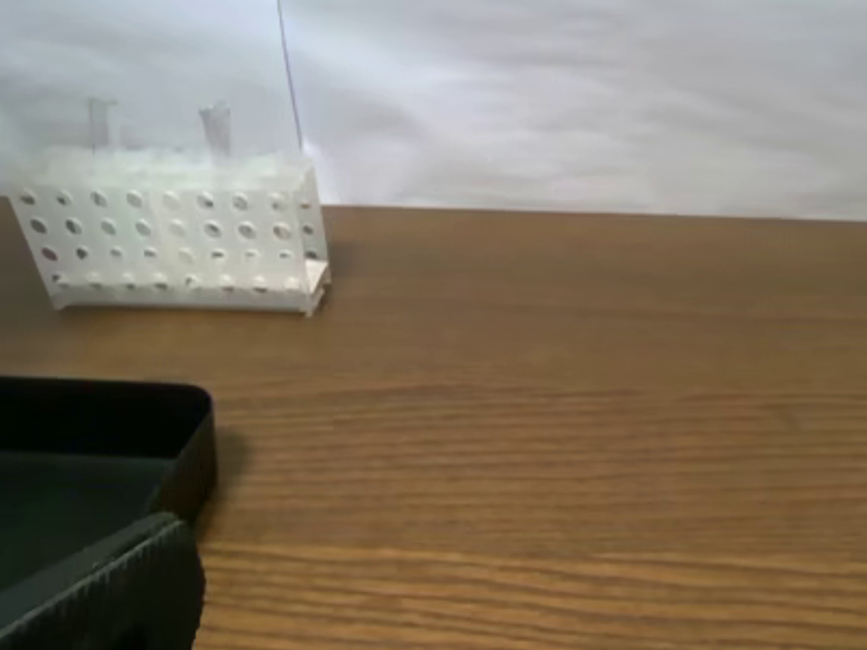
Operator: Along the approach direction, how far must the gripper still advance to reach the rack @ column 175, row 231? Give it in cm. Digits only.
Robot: 32.2
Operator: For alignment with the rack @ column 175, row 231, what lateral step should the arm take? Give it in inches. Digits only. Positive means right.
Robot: -9.8
